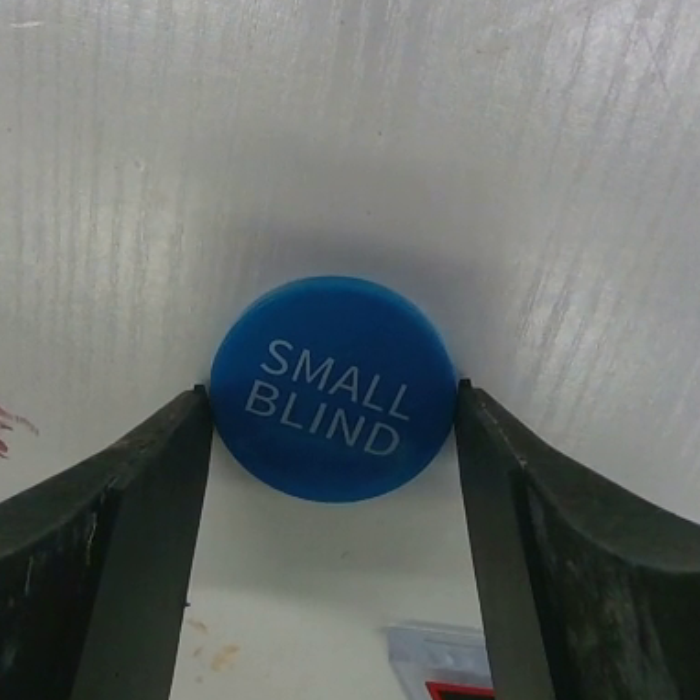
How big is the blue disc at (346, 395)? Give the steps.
True size ≈ 4.9 cm
Edge pixels: (228, 336), (442, 444)
Size in pixels = sqrt((442 - 228)^2 + (444 - 336)^2) = 240 px
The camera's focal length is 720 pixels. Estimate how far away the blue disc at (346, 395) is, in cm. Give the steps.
Distance from the camera = focal length * true size / size in pixels = 720 * 4.9 / 240 = 14.7 cm
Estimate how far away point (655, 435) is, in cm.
15.3
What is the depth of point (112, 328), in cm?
14.5
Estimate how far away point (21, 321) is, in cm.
14.5
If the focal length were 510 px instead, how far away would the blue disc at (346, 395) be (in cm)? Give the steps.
Distance from the camera = focal length * true size / size in pixels = 510 * 4.9 / 240 = 10.4 cm
